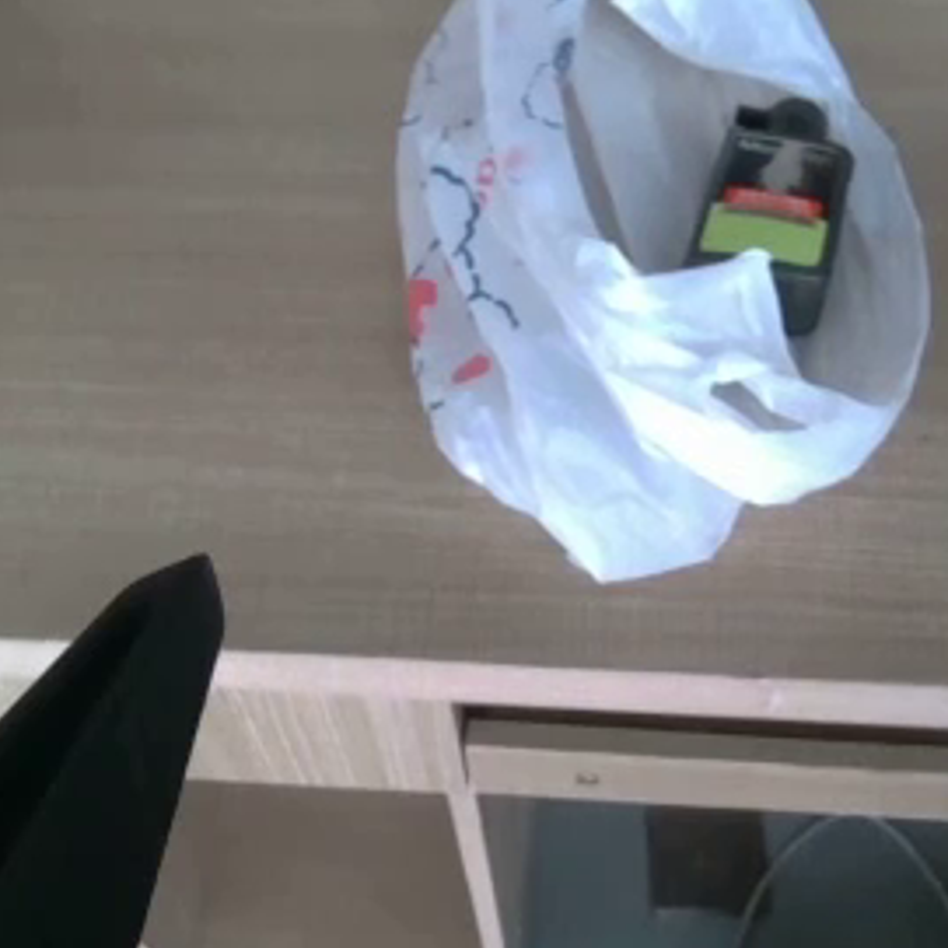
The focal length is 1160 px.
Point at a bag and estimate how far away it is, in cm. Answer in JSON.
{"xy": [631, 404], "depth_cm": 35.8}
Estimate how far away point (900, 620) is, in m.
0.43
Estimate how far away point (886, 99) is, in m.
0.61
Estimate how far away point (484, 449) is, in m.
0.43
